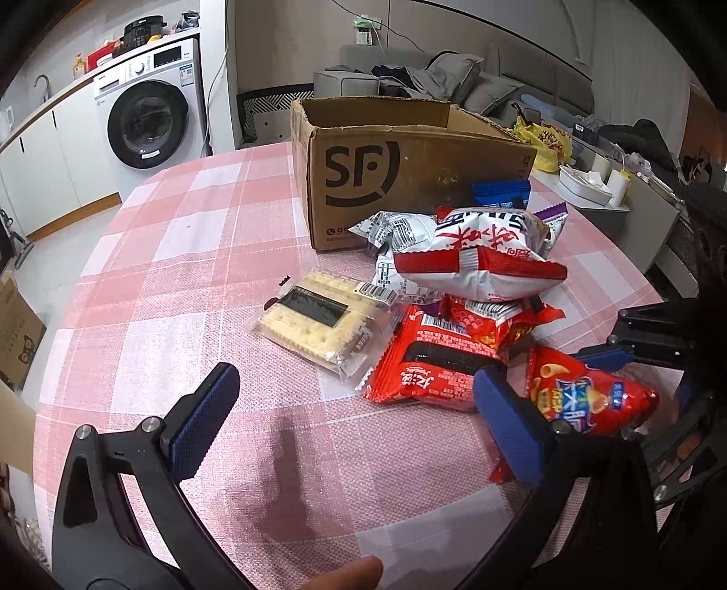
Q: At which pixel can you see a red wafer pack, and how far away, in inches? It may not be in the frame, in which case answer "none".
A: (427, 371), 5.8 inches
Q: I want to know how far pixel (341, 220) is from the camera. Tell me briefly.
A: The range from the camera to pixel (341, 220) is 9.6 inches.
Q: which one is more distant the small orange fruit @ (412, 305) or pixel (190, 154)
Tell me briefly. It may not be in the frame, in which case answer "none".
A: none
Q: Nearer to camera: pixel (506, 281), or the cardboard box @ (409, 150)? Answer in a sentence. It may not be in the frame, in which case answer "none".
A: Pixel (506, 281) and the cardboard box @ (409, 150) differ in depth, and the closer of them is pixel (506, 281).
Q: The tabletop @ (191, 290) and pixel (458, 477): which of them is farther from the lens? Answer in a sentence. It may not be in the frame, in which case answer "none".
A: Comparing pixel (458, 477) and the tabletop @ (191, 290), the more distant object is the tabletop @ (191, 290).
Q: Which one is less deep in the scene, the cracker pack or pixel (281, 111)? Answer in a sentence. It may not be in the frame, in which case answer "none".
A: From the camera's viewpoint, the closer of the cracker pack and pixel (281, 111) is the cracker pack.
